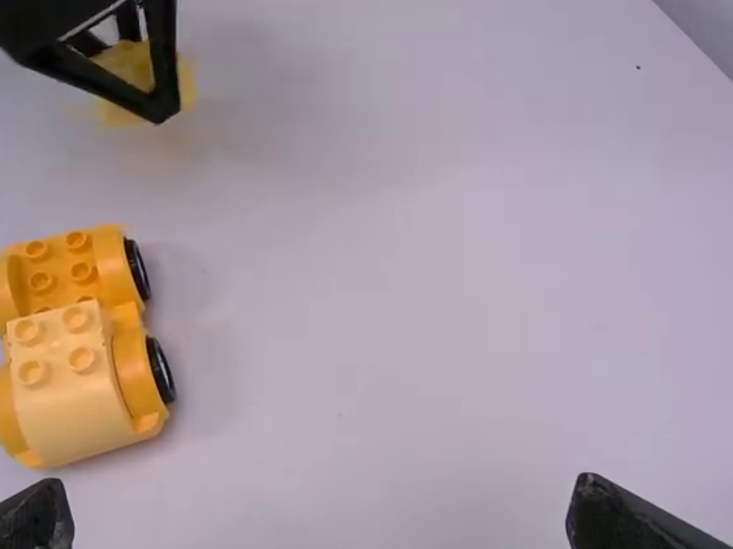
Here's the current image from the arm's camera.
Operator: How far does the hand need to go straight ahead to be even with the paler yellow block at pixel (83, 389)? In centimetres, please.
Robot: 7 cm
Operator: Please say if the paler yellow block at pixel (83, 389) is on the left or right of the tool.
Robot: left
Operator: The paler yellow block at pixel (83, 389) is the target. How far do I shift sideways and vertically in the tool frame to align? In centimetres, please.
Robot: 8 cm left, then 2 cm down
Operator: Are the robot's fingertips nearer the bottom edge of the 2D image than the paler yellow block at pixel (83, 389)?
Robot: yes
